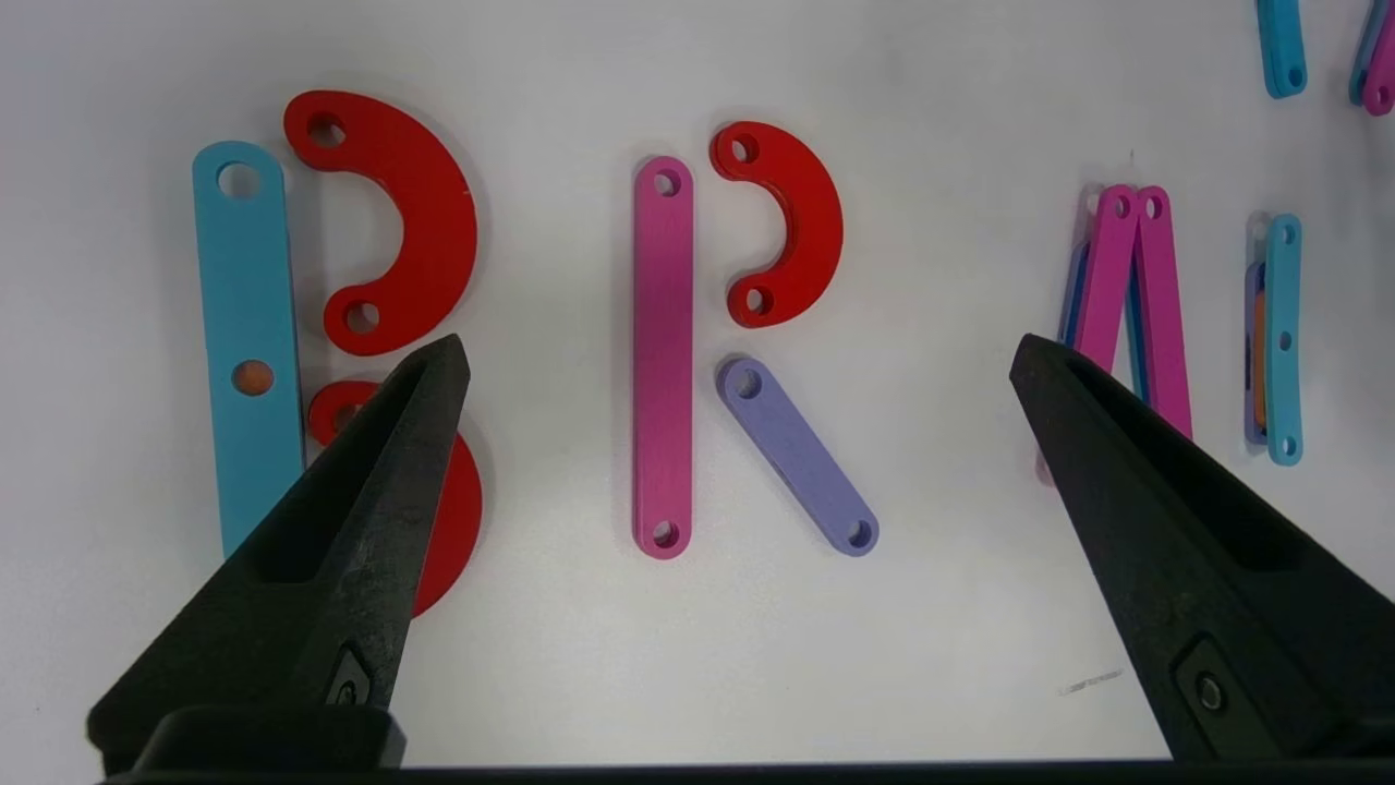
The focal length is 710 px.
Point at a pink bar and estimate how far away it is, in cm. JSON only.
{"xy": [666, 178], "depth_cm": 23.0}
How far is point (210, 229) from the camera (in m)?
0.178
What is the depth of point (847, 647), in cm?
26.3
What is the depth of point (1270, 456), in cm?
33.1
